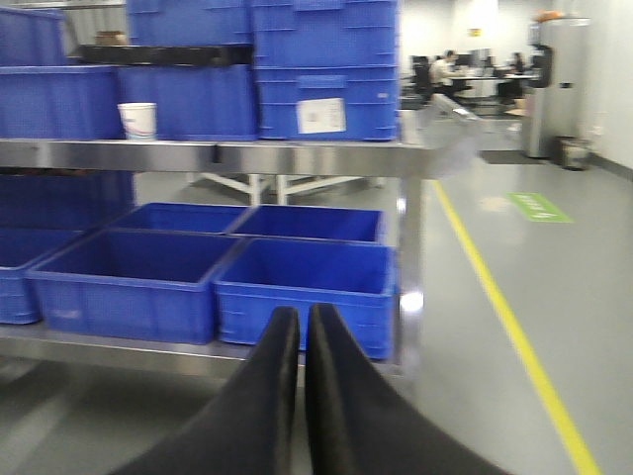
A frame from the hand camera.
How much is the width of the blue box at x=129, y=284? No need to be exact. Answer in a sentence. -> I'd estimate 0.5 m.
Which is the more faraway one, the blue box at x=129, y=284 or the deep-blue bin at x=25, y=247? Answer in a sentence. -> My answer is the deep-blue bin.
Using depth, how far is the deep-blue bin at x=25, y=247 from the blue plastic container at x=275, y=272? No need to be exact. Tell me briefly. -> 0.7 m
